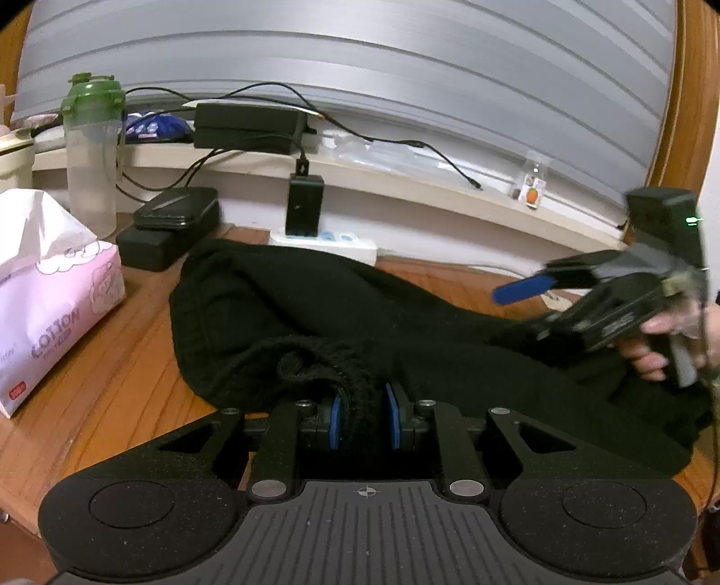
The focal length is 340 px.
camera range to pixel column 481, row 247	48 centimetres
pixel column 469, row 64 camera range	39 centimetres
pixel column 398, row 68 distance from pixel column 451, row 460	50 centimetres
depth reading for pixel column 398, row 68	39 centimetres
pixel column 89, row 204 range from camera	29 centimetres
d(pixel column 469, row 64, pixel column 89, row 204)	55 centimetres
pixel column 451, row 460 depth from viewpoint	7 centimetres
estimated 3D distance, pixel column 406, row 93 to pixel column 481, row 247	26 centimetres
